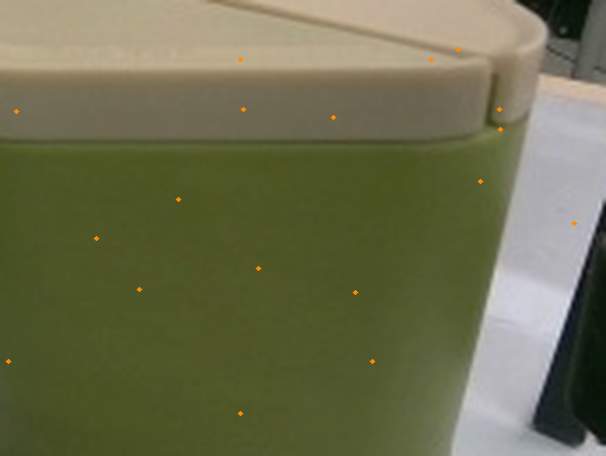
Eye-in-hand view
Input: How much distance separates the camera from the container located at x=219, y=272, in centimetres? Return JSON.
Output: {"estimate_cm": 6.8}
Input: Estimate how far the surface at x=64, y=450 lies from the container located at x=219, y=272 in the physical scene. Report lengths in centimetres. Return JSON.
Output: {"estimate_cm": 2.8}
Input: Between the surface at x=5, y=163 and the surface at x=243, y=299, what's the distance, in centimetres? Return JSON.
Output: {"estimate_cm": 2.5}
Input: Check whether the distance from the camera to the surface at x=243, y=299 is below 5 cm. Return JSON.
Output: {"estimate": false}
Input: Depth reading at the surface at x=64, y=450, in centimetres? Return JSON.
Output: {"estimate_cm": 7.7}
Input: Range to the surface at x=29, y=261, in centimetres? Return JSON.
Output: {"estimate_cm": 6.6}
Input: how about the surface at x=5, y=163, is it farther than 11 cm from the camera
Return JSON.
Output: {"estimate": false}
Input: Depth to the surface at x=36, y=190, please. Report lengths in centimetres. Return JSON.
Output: {"estimate_cm": 6.2}
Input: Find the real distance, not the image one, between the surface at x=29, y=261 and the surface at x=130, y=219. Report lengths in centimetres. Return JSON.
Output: {"estimate_cm": 1.1}
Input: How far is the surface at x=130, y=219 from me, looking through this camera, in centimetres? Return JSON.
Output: {"estimate_cm": 6.4}
